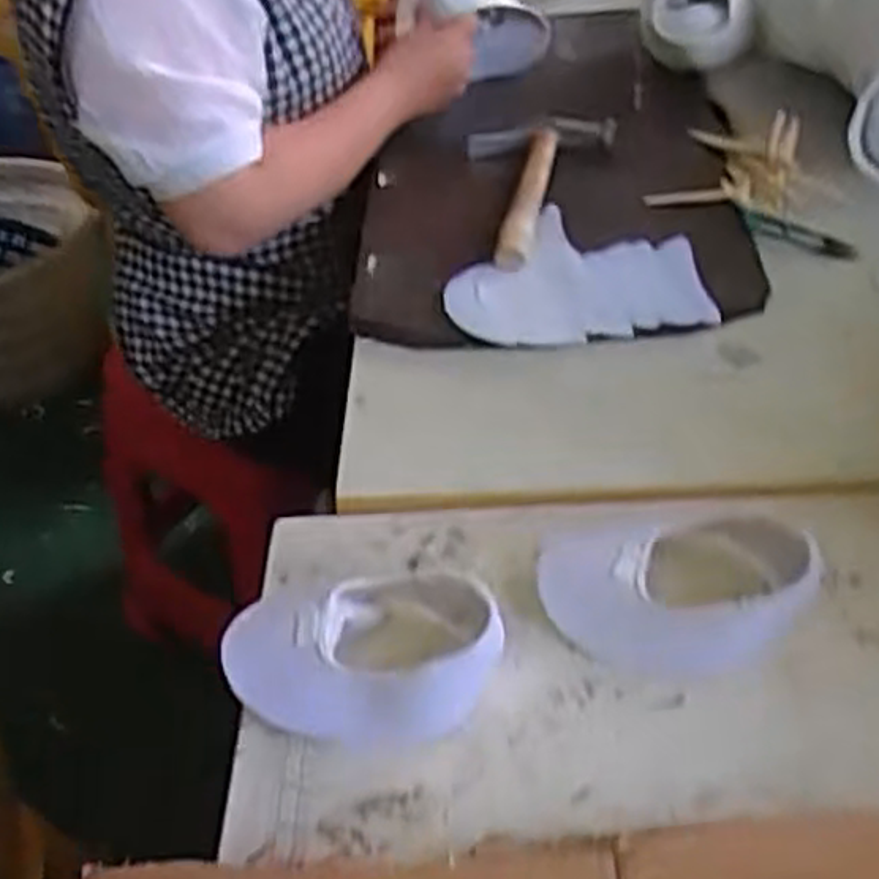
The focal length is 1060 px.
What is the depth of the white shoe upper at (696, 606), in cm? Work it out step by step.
Edges: (540, 604), (821, 577)
Actual size across the line of sight ~ 17.3 cm
Size in the image = sqrt((821 - 540)**2 + (604 - 577)**2) = 282 px
Depth = focal length * actual size / size in the image = 1060 * 17.3 / 282 = 65.0 cm
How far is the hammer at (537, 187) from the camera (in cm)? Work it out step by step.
Edges: (516, 127), (516, 267)
Actual size across the line of sight ~ 12.8 cm
Size in the image = 267 - 127 = 140 px
Depth = focal length * actual size / size in the image = 1060 * 12.8 / 140 = 96.9 cm
